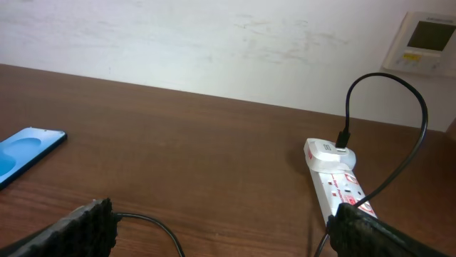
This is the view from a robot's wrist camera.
From the wrist camera view, is the phone on the gripper's left side? True or false?
true
What's the forward offset of the phone from the fingertips along the tool axis?
around 236 millimeters
What is the projected distance from the fingertips to the white adapter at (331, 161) along the approach direction?
around 224 millimeters
Sideways, where's the white adapter compared to the fingertips?
right: 157 millimeters
